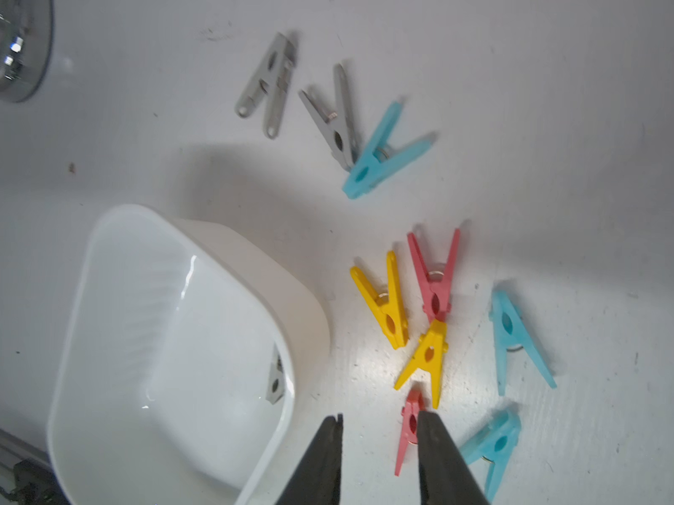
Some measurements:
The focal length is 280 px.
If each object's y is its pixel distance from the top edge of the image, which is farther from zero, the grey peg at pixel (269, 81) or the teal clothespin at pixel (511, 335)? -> the teal clothespin
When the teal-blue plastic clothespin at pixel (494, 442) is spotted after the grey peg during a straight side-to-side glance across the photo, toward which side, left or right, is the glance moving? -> right
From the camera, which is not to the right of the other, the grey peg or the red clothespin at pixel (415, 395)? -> the grey peg
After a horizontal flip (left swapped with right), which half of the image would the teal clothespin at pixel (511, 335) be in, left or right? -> left
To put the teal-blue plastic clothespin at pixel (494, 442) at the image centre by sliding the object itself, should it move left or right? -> left
